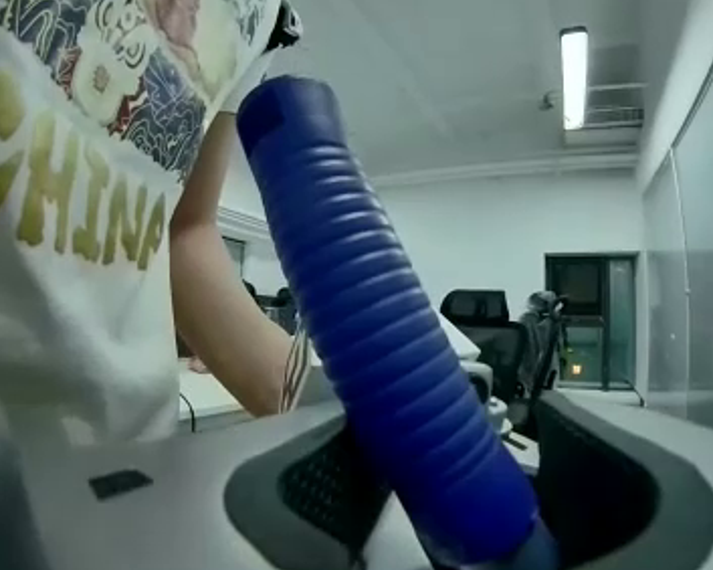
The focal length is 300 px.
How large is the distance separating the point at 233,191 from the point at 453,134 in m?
3.348

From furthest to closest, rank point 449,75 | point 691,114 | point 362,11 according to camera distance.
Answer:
point 449,75
point 362,11
point 691,114

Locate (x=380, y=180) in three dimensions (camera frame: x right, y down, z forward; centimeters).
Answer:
(34.0, -170.3, 488.6)

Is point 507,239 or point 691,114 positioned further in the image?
point 507,239

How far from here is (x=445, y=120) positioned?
11.965 ft

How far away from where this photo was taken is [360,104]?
371.6cm

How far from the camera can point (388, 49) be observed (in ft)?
8.901

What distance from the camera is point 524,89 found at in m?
2.695

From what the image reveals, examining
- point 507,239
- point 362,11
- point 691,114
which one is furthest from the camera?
point 507,239

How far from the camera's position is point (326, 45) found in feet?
9.291

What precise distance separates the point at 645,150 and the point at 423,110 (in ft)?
9.397

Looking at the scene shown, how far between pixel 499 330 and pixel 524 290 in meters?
2.598

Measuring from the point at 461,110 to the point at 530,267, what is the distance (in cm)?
229.4

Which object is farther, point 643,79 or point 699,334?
point 643,79

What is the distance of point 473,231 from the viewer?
12.987 ft

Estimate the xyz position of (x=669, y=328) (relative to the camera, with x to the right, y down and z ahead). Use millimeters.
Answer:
(2723, 512, 1788)

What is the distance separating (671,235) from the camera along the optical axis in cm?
170.8

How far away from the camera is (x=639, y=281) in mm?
2641

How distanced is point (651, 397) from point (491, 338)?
2.725m

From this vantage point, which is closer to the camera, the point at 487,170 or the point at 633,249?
the point at 633,249

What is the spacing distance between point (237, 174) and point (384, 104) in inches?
94.23

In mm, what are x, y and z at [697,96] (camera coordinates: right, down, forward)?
(2107, -1228, 896)

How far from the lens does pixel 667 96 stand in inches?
52.42
